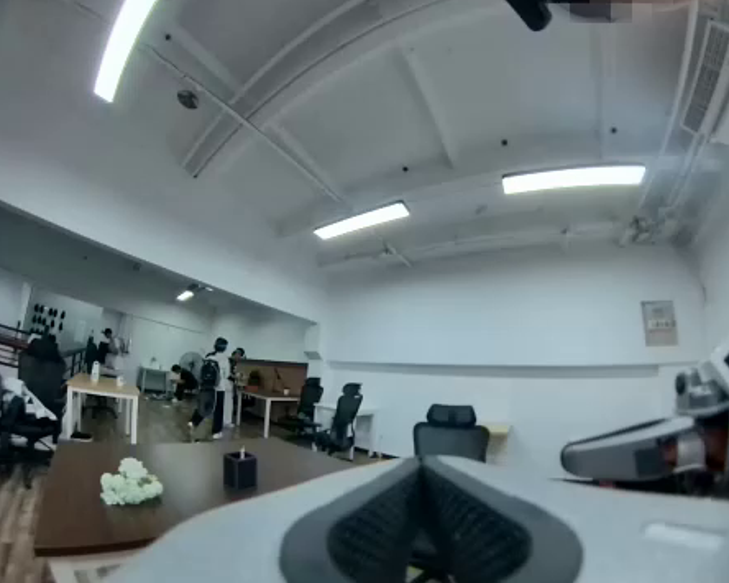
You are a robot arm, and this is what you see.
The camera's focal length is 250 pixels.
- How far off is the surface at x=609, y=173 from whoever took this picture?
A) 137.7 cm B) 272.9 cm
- A)
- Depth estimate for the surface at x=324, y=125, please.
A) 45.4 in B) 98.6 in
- B)
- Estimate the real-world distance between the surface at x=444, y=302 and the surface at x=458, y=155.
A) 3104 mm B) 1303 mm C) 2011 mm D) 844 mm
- C)
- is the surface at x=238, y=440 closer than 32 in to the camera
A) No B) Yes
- A)
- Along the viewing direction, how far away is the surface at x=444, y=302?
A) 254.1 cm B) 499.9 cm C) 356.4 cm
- C)
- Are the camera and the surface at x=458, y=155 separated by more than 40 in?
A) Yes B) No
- A)
